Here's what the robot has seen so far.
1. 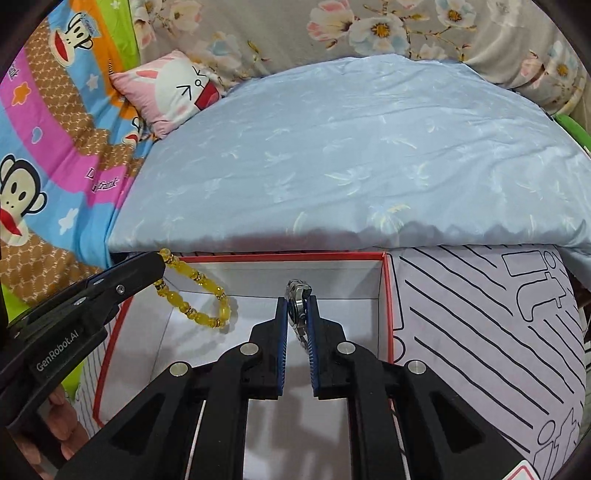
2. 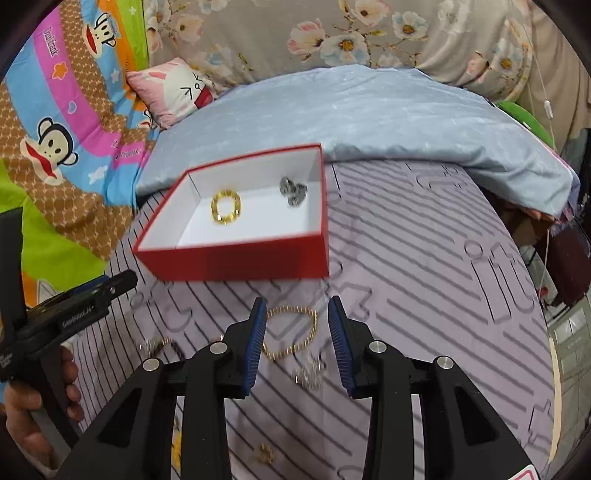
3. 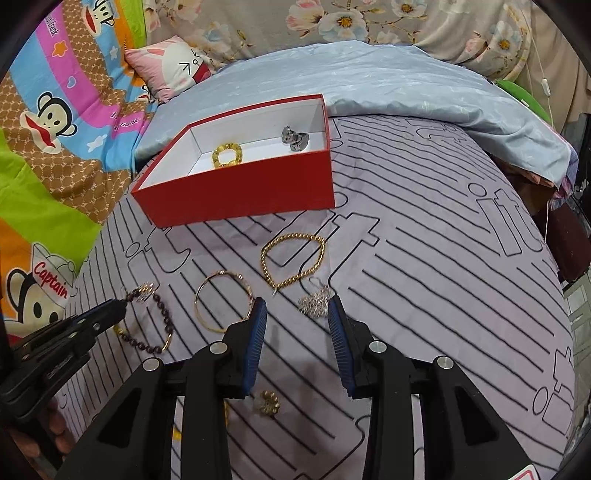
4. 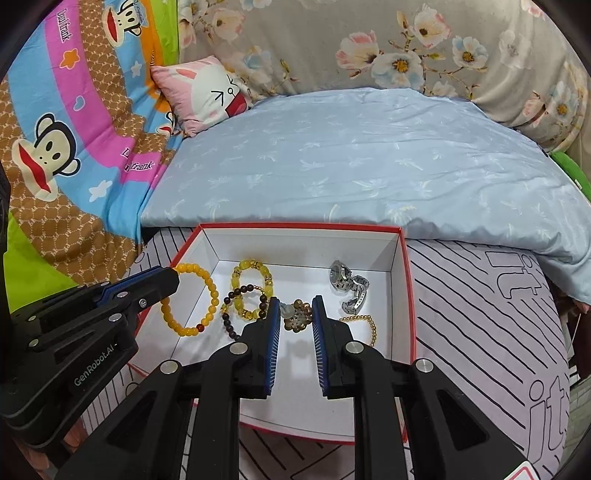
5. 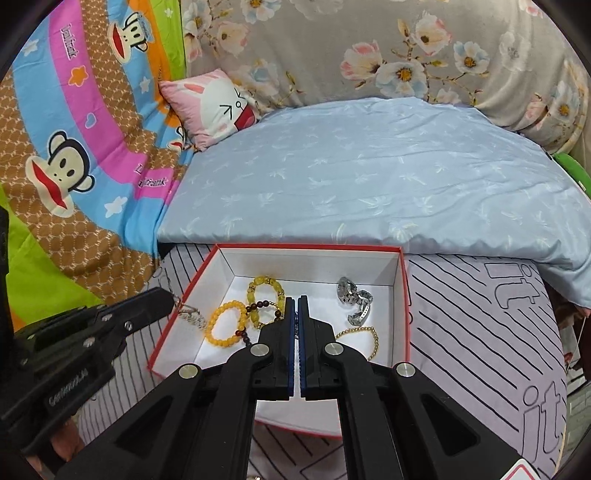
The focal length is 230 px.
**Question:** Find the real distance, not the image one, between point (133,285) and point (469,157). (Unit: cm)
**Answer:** Close to 80.6 cm.

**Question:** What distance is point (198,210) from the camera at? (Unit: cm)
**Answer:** The depth is 42.3 cm.

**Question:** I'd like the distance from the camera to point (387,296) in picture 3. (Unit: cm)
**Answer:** The depth is 16.4 cm.

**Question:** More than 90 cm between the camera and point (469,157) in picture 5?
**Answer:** no

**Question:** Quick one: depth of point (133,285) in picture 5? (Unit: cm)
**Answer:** 38.1 cm.

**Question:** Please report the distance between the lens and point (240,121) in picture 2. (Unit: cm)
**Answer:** Around 53.8 cm.

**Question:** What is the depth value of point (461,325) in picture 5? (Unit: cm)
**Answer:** Its depth is about 19.8 cm.

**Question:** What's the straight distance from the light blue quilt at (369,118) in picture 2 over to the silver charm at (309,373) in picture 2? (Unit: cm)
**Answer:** About 47.9 cm apart.

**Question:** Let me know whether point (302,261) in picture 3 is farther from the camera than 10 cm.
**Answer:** yes

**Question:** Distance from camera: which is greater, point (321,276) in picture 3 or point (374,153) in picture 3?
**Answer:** Point (374,153) in picture 3.

